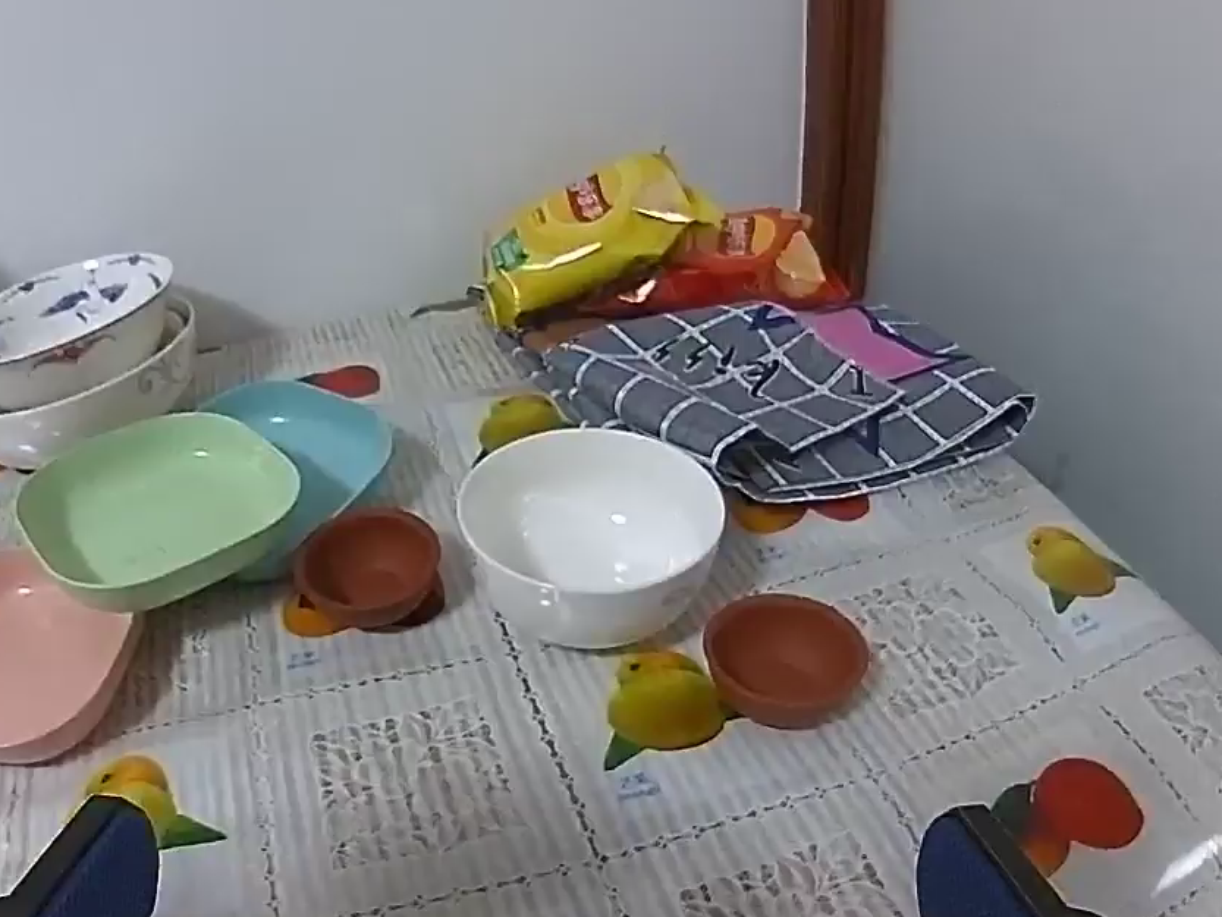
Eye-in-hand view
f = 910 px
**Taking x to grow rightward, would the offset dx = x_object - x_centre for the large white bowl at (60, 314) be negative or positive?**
negative

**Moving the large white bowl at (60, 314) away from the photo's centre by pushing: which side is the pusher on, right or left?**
right

